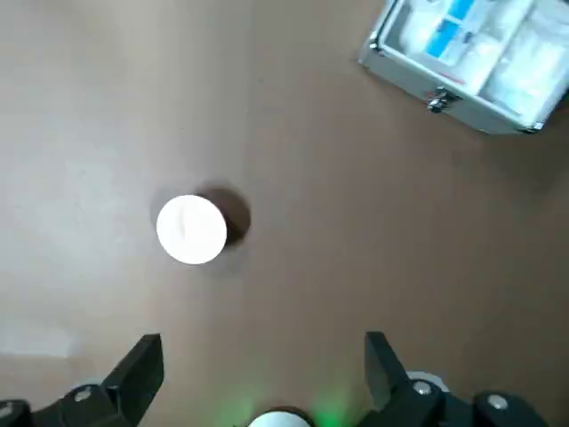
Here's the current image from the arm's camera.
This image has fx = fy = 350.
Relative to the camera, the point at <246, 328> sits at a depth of 65.9 cm.
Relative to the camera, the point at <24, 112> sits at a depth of 59.1 cm.
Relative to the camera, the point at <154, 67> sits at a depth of 56.4 cm.
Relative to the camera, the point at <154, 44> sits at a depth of 55.6 cm.
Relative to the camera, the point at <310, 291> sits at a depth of 63.5 cm.
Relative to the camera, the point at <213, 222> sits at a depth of 61.3 cm.
